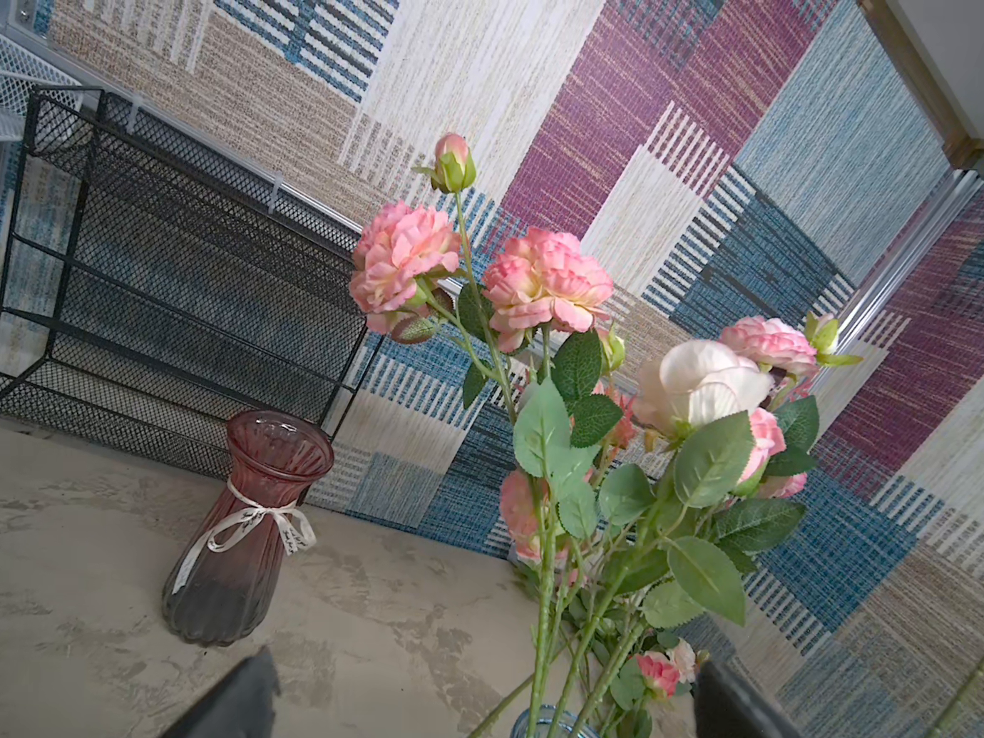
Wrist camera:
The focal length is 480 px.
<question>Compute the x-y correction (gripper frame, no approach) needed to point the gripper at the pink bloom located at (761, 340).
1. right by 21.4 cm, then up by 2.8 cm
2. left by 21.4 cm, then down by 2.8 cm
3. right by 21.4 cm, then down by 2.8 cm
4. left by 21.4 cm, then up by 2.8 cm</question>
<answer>3</answer>
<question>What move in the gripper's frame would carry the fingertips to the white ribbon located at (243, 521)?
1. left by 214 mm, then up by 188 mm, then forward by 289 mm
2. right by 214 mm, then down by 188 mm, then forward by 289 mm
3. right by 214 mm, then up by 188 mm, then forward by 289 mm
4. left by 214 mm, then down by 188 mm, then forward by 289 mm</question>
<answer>4</answer>
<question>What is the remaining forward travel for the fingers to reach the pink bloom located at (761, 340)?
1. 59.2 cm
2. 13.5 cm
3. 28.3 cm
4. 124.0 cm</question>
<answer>3</answer>
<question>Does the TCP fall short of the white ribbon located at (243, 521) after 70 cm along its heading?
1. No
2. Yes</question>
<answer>1</answer>
